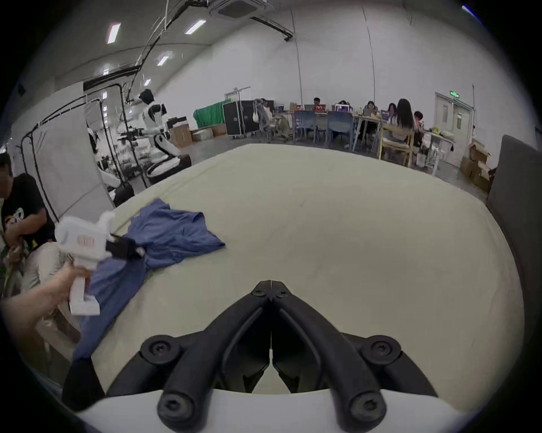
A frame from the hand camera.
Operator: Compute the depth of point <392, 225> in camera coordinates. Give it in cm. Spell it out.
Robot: Thirty-seven centimetres.
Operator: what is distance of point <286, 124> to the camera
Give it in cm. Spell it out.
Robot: Three hundred sixty-nine centimetres.
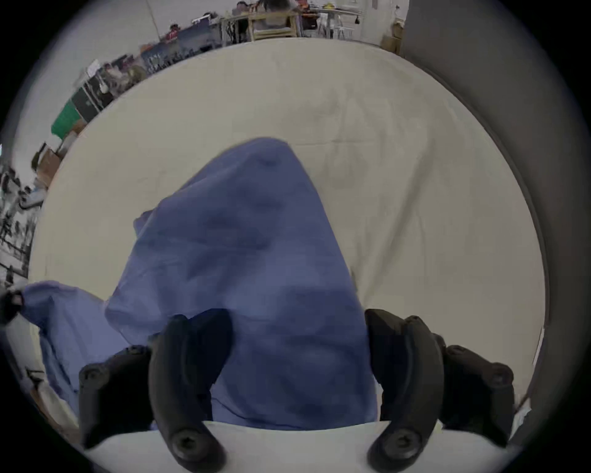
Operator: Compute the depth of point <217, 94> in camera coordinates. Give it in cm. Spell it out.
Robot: Eighteen centimetres.
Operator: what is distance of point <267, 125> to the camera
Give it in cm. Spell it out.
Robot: Fifteen centimetres.
